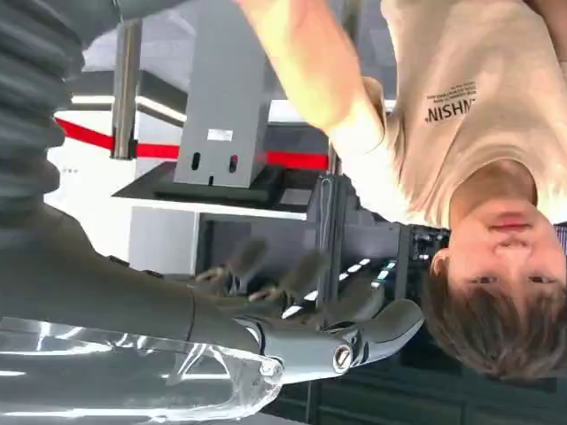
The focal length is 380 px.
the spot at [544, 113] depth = 549 mm
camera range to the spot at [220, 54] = 1118 mm
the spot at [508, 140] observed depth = 544 mm
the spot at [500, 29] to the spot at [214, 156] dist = 736 mm
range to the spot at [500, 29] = 570 mm
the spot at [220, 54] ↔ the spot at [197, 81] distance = 102 mm
